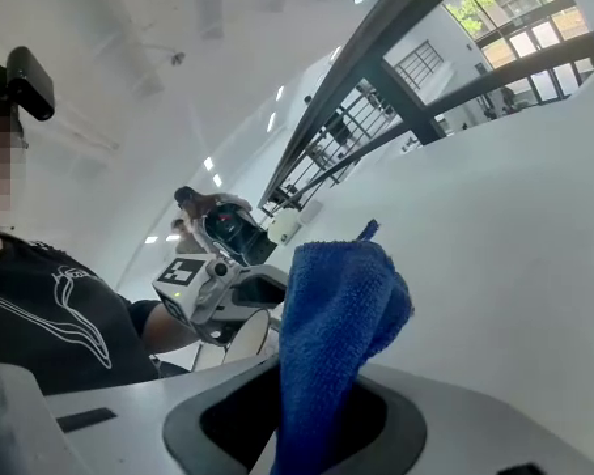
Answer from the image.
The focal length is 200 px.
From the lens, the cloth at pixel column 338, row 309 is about 0.08 metres away.
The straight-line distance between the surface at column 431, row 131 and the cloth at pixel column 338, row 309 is 0.55 metres.
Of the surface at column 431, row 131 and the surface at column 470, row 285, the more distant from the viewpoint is the surface at column 431, row 131.
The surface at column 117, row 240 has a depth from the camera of 2.82 metres.
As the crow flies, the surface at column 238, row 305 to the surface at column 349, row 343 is 0.17 metres.
